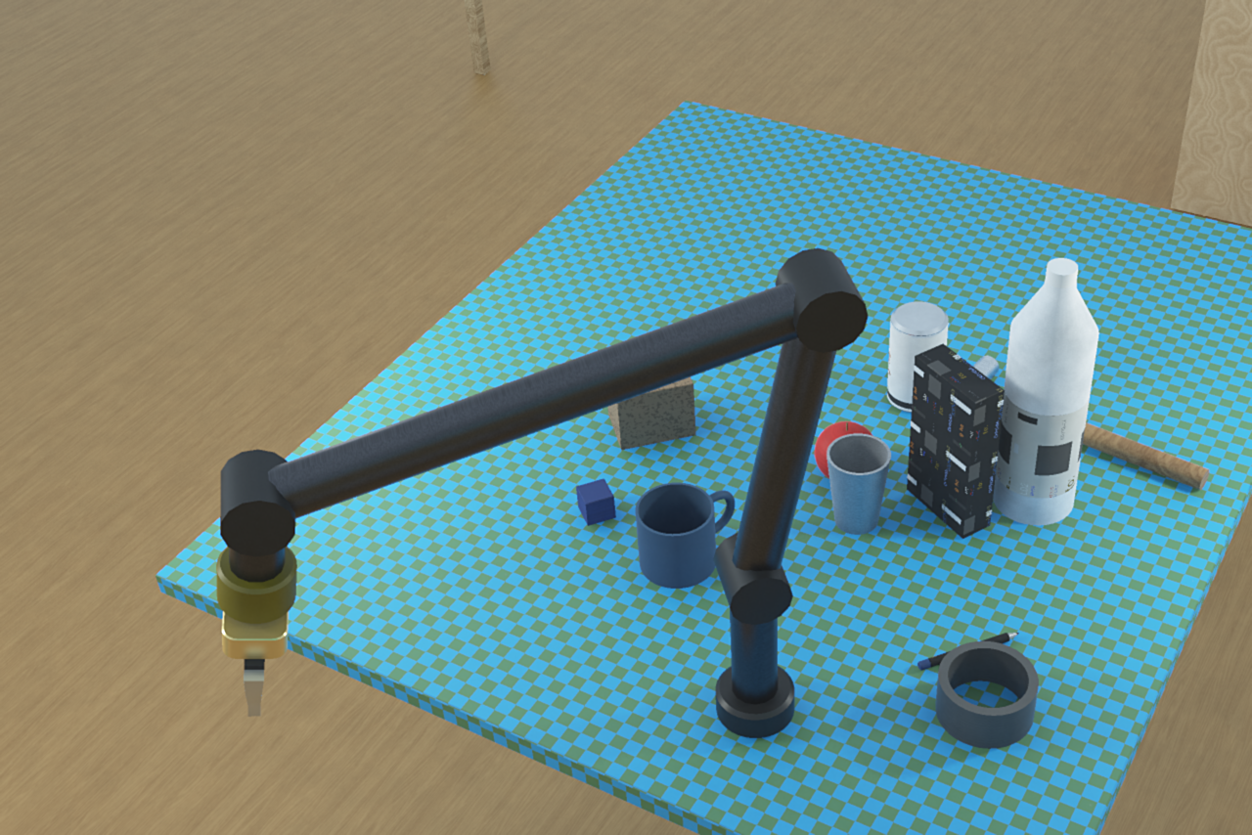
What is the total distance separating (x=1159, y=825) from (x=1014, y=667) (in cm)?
115.5

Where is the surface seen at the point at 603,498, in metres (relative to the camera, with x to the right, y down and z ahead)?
(-0.025, 0.090, 1.807)

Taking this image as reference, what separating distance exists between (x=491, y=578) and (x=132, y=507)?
1761mm

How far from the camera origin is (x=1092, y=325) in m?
1.644

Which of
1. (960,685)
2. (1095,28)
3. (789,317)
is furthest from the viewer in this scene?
(1095,28)

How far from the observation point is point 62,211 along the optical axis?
424.2cm

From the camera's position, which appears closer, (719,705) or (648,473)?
(719,705)

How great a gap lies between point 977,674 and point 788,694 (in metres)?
0.194

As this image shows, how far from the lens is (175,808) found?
2705mm

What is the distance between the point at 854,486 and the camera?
173.0cm

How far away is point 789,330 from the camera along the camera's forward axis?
1.287 meters

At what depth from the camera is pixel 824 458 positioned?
1821 mm

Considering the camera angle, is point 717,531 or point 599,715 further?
point 717,531

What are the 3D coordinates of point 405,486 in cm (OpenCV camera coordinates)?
(-25.8, 8.1, 189.6)

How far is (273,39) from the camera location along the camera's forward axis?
195.37 inches

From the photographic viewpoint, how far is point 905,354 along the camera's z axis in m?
1.887

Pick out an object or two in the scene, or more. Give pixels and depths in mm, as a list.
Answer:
- box (954, 439): 1709 mm
- bottle (1046, 401): 1670 mm

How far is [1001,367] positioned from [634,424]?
0.468 m
